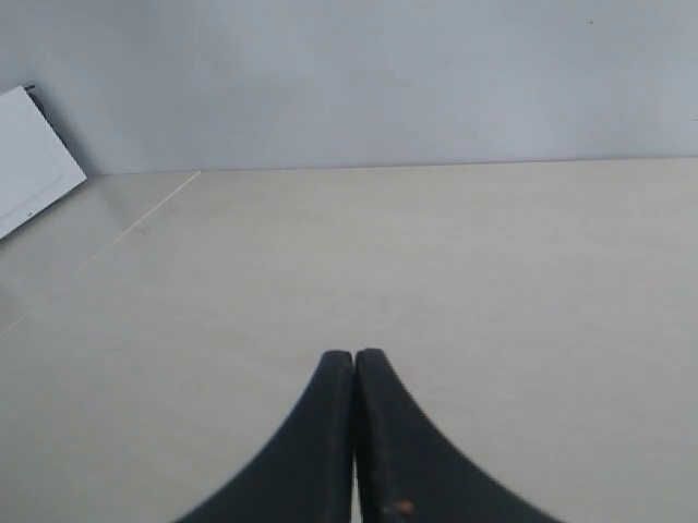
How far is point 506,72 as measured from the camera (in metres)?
0.657

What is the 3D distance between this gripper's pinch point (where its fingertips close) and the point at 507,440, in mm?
335

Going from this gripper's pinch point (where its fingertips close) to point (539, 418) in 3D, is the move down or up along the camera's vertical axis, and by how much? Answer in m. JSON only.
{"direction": "down", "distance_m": 0.104}

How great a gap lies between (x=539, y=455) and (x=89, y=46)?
1041 millimetres

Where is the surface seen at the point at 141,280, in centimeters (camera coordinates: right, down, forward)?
(-31.1, 6.1, 81.4)

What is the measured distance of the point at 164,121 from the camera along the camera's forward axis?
42.33 inches

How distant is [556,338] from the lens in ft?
1.539

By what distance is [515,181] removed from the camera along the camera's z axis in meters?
0.686

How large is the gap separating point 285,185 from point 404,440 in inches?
33.41

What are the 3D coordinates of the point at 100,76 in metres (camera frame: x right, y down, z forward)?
(-0.491, -0.325, 1.081)

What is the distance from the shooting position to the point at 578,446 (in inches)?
15.30

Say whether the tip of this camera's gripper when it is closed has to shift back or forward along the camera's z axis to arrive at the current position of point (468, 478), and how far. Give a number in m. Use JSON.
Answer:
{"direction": "back", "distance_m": 0.050}

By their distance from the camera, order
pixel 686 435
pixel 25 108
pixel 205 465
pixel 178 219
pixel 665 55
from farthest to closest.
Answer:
pixel 25 108 → pixel 178 219 → pixel 665 55 → pixel 205 465 → pixel 686 435

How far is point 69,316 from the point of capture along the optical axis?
80.0cm

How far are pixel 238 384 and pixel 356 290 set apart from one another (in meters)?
0.165

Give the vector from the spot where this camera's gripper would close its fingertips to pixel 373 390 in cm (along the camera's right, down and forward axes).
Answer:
(0.3, -0.7, -2.4)

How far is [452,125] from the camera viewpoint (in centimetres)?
74.7

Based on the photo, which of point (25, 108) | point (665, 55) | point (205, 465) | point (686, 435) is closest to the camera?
point (686, 435)

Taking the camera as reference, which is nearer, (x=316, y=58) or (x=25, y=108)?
(x=316, y=58)

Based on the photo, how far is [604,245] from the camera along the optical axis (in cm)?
54.0

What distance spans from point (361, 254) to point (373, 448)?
0.592m

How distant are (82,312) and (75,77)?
1.904ft

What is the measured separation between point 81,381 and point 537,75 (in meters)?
0.660

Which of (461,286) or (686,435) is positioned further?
(461,286)

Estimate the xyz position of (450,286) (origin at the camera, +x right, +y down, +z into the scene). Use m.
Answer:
(0.109, 0.049, 0.569)

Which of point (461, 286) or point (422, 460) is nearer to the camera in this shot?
point (422, 460)

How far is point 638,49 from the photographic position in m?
0.569
